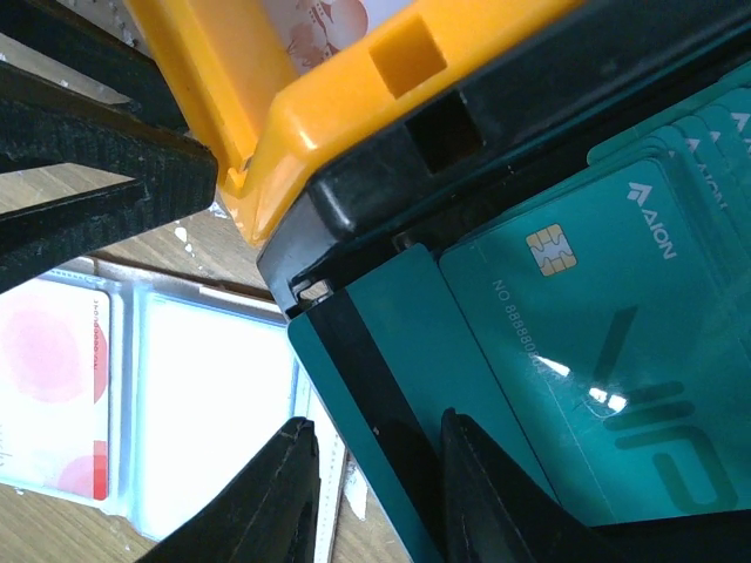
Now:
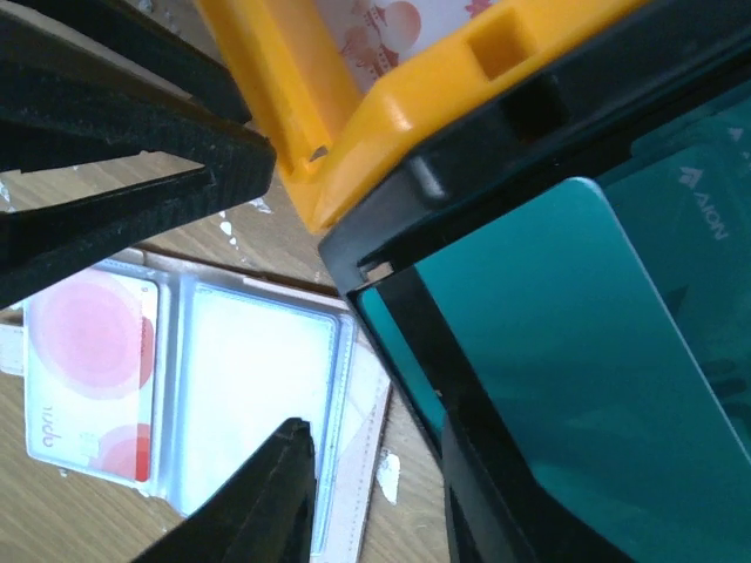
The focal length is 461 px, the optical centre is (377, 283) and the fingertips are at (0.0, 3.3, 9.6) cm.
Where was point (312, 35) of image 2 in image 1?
[251, 32]
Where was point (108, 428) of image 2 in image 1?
[63, 446]
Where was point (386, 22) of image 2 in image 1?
[332, 19]
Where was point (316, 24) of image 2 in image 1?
[255, 19]
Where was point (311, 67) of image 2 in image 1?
[251, 67]
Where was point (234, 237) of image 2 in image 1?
[189, 244]
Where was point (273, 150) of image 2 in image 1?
[214, 160]
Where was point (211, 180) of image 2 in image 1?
[144, 193]
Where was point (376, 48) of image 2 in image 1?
[322, 47]
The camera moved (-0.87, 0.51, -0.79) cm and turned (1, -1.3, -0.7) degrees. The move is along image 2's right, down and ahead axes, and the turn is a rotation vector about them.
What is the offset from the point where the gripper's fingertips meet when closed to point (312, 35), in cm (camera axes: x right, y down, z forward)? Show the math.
Same point in image 1: (251, 32)
Lens distortion: small
Without the rotation = (251, 32) rotated by (-1, 1.3, 0.7) degrees = (266, 42)
Shift in x = 266 - 312 = -46 px
Pixels from centre = 266 - 377 = -111 px
Depth = (focal length * move right - pixels from centre * move ahead) / shift = (461 * (-0.87) - (-111) * (-0.79)) / (-46) = (-401.07 - 87.69) / (-46) = -488.76 / (-46) = 10.6 cm
Right of the camera = (x - centre x) * depth / focal length = (312 - 377) * 10.6 / 461 = -1.5 cm
Down from the camera = (y - centre y) * depth / focal length = (35 - 283) * 10.6 / 461 = -5.7 cm
Offset = (right, down, depth) - fingertips = (-1.5, -5.7, 10.6) - (0.0, 3.3, 9.6) = (-1.5, -9.0, 1.0) cm
Is that point where the fingertips would close? no
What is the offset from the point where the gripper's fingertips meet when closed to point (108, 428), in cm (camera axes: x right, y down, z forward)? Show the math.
Same point in image 1: (63, 446)
Lens distortion: small
Without the rotation = (63, 446) rotated by (-1, 1.3, 0.7) degrees = (74, 449)
Shift in x = 74 - 108 = -34 px
Pixels from centre = 74 - 377 = -303 px
Depth = (focal length * move right - pixels from centre * move ahead) / shift = (461 * (-0.87) - (-303) * (-0.79)) / (-34) = (-401.07 - 239.37) / (-34) = -640.44 / (-34) = 18.8 cm
Right of the camera: about -11.1 cm
Down from the camera: about 6.0 cm
Offset = (right, down, depth) - fingertips = (-11.1, 6.0, 18.8) - (0.0, 3.3, 9.6) = (-11.1, 2.7, 9.2) cm
Is that point where the fingertips would close? no
